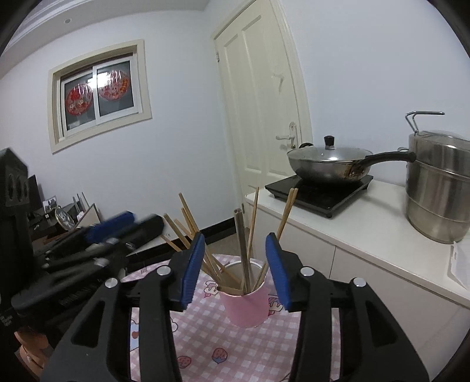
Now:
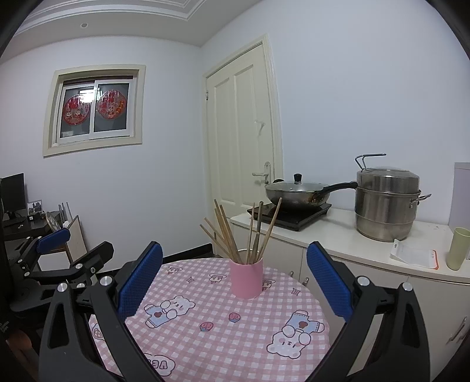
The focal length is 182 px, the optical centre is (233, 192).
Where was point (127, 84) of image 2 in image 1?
[127, 62]
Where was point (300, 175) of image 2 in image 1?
[332, 138]
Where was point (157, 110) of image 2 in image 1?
[164, 81]
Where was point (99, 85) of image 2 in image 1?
[98, 70]
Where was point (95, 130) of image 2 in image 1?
[100, 114]
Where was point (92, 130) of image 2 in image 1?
[98, 115]
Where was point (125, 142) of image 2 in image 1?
[134, 120]
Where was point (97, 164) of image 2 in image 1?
[108, 148]
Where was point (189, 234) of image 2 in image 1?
[215, 207]
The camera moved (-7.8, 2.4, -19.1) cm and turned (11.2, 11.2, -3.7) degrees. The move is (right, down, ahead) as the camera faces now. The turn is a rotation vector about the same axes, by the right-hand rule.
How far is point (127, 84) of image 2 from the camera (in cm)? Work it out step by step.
Same point in image 1: (127, 62)
Lens distortion: too large to triangulate
Estimated depth ~ 137.3 cm
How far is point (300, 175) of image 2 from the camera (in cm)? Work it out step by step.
Same point in image 1: (332, 138)
Lens distortion: too large to triangulate
Estimated depth ~ 80.8 cm
